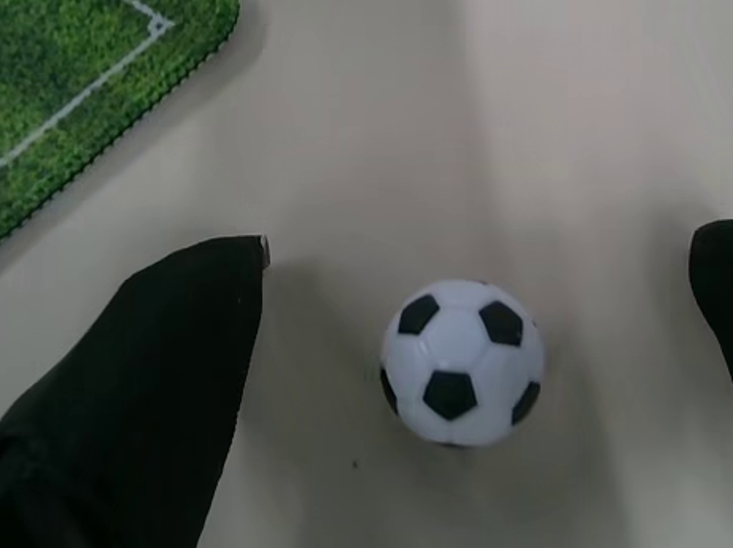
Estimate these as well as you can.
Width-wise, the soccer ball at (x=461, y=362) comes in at 23 millimetres.
